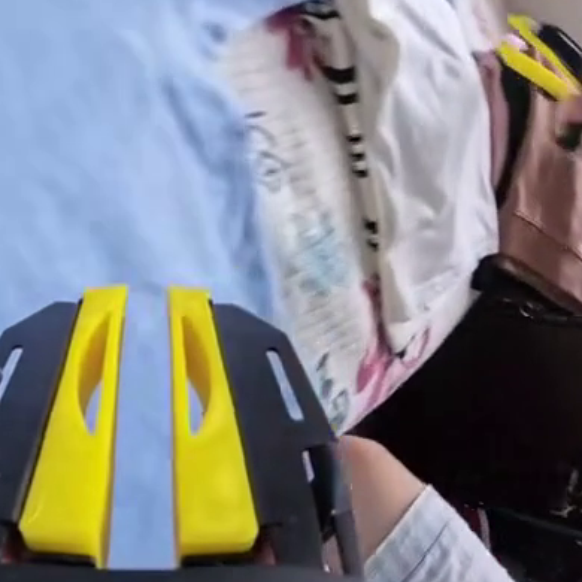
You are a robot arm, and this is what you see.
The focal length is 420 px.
1. From the camera, how far is the surface at (299, 215)? Give it in inches. Format: JSON
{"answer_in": 13.8}
2. distance camera the surface at (417, 179)
Give it in inches. Format: JSON
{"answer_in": 17.4}
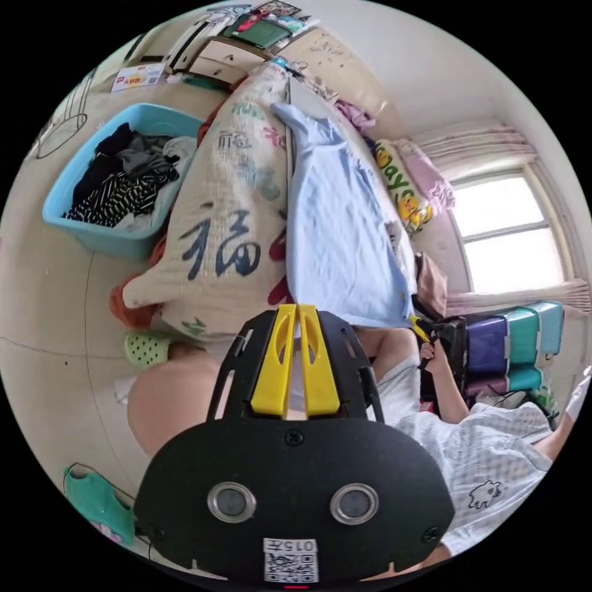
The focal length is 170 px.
3. From the camera, how far is the surface at (251, 243)? Give it in inches. Format: JSON
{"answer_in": 8.0}
4. distance camera the surface at (194, 328)
Give it in inches. Format: JSON
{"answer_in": 9.5}
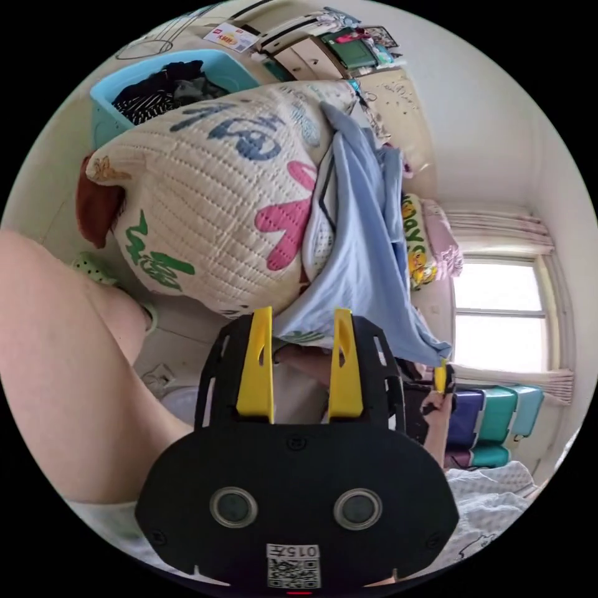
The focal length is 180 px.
5. From the camera, how far is the surface at (441, 317)? Give it in inches. Format: JSON
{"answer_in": 60.5}
6. distance camera the surface at (416, 242)
Give it in inches. Format: JSON
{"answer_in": 51.5}
